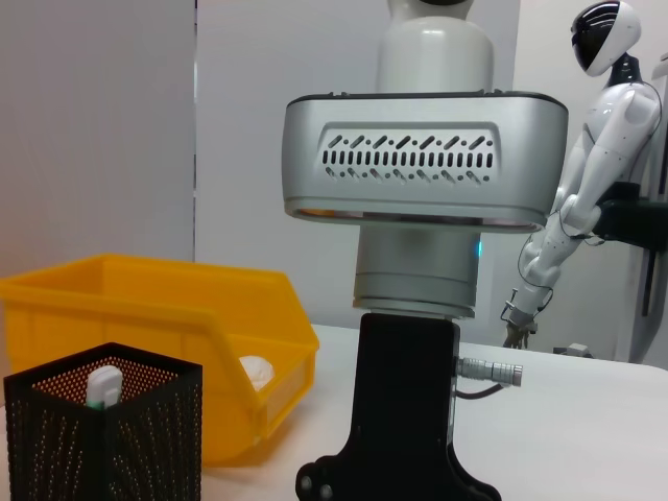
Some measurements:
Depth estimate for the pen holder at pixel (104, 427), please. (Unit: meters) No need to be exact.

around 0.29 m

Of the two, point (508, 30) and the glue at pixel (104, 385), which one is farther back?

point (508, 30)

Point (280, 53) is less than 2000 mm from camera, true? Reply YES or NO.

YES

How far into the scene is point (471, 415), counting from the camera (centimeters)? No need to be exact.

around 57 cm

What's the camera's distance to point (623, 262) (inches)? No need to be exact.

around 93 in

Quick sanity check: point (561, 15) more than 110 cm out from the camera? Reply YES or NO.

YES

